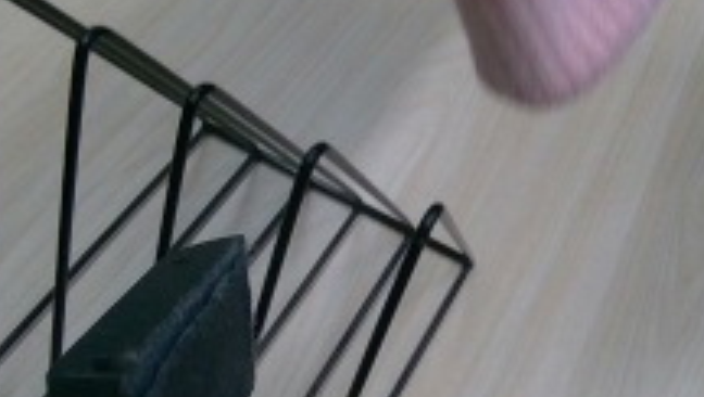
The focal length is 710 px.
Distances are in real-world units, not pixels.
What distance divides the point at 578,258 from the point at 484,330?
67mm

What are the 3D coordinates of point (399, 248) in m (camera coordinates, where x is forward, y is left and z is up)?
(0.355, -0.024, -0.026)

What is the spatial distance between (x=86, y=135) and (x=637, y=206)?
298 mm

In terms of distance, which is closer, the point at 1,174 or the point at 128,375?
the point at 128,375

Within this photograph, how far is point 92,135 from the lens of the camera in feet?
1.283

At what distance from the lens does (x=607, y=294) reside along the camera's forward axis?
348mm

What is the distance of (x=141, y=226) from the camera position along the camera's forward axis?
0.362 metres

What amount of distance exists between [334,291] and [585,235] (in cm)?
13.6

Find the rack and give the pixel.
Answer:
(171, 190)

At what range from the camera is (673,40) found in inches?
17.64

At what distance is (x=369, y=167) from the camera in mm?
385

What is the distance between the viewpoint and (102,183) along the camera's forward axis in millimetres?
375

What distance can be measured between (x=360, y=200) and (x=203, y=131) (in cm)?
9.2

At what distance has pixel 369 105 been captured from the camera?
408mm

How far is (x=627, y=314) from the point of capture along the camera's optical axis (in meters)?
0.342

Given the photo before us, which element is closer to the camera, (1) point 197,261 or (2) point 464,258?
(1) point 197,261

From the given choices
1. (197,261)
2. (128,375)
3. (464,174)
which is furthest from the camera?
(464,174)

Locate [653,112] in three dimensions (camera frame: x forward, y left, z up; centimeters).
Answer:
(41.4, -18.3, 5.3)
